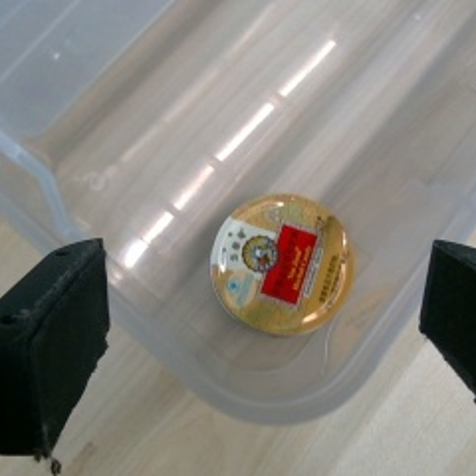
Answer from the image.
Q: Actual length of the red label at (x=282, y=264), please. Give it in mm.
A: around 36 millimeters
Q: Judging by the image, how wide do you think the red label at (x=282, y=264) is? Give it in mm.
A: I'd put it at 15 millimeters.
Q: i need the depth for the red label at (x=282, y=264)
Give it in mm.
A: It's about 209 millimeters away.
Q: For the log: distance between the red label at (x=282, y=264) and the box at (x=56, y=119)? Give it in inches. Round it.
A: Approximately 6 inches.
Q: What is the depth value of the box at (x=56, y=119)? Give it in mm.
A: Close to 257 millimeters.
